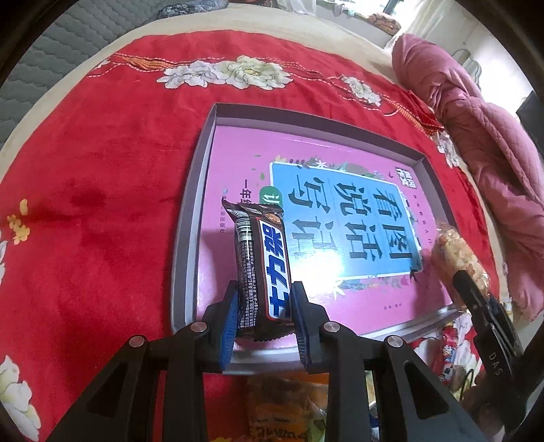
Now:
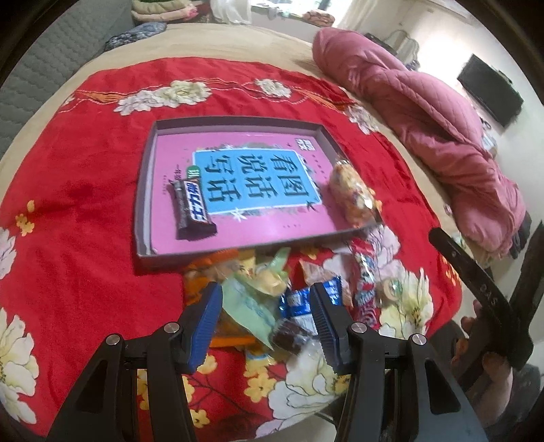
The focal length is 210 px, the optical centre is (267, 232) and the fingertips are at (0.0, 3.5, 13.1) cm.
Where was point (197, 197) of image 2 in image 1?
[278, 252]
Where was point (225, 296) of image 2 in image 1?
out of view
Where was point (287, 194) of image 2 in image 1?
[392, 257]
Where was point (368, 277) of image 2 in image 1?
[447, 374]
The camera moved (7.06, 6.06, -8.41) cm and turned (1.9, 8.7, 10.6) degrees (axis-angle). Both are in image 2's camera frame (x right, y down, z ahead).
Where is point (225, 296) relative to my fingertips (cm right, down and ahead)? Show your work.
Match in image 1: out of view, so can't triangulate
Depth ≈ 15.1 cm
Right of the camera ≈ -3.2 cm
Down from the camera ≈ 4.8 cm
From the fingertips = (right, down, depth) - fingertips = (-3.2, 4.8, 15.1) - (0.0, 3.5, 13.1) = (-3.2, 1.3, 2.0) cm
Would closing now pinch that exact spot? no
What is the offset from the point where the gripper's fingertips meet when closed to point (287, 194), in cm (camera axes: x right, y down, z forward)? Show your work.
Match in image 1: (392, 257)
Lens distortion: too large to triangulate
Depth ≈ 28.1 cm
Right of the camera = (x - centre x) * depth / focal length = (287 - 267) * 28.1 / 210 = 2.7 cm
Down from the camera = (y - centre y) * depth / focal length = (194 - 232) * 28.1 / 210 = -5.1 cm
From the fingertips = (right, down, depth) - fingertips = (2.7, -5.1, 28.1) - (0.0, 3.5, 13.1) = (2.7, -8.6, 15.0) cm
Would closing now pinch that exact spot? no
